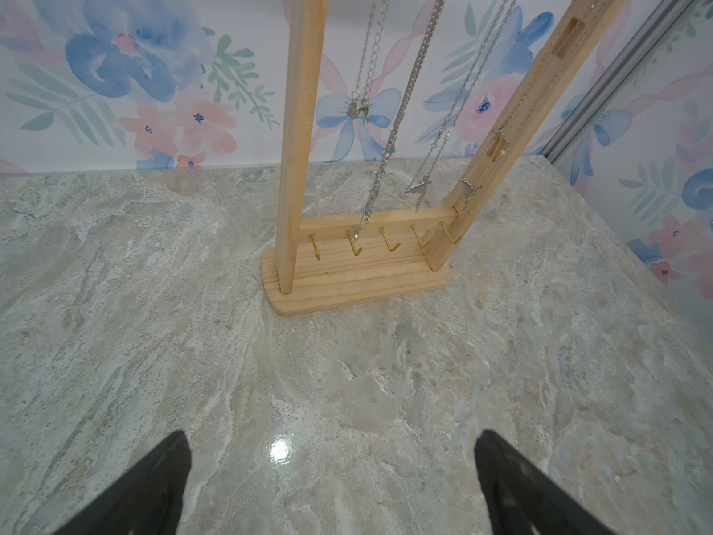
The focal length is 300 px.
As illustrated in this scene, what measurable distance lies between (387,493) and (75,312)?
348 mm

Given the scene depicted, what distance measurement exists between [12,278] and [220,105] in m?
0.300

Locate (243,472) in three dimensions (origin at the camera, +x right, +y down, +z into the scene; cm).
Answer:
(-10.0, 16.8, 25.1)

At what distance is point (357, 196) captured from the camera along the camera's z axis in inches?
18.98

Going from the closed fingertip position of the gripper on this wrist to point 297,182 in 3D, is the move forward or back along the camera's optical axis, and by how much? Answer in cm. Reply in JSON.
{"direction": "forward", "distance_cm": 14.1}

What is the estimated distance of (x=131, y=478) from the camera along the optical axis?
0.223 ft

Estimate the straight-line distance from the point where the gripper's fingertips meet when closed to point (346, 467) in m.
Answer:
0.219

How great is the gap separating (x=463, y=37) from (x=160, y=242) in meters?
0.506

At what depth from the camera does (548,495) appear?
6.9 centimetres

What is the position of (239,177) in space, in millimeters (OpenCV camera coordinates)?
(-179, -126, 438)

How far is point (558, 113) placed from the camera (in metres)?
0.653

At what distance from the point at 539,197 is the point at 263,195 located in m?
0.518

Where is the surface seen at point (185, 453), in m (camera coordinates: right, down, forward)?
(-0.053, 0.053, 0.087)

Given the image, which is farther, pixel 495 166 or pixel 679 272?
pixel 679 272

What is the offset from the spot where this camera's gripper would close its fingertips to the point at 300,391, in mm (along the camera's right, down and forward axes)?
(-52, 67, 206)

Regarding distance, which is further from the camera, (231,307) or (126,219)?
(126,219)

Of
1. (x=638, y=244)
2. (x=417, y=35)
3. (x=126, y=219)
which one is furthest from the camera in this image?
(x=638, y=244)

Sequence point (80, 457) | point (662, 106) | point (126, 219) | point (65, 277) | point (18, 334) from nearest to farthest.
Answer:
point (80, 457), point (18, 334), point (65, 277), point (126, 219), point (662, 106)

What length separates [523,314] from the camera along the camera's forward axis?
1.423ft

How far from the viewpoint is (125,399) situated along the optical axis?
255 millimetres

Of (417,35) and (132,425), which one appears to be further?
(417,35)

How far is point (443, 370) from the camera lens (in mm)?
355

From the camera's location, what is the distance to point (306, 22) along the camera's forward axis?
16.3 centimetres

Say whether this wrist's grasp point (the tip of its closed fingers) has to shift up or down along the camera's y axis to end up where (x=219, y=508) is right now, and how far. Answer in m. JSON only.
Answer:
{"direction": "down", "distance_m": 0.133}

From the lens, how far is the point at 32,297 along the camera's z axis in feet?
0.912

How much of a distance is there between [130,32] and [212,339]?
323mm

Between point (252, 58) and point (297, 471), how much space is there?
44.2 cm
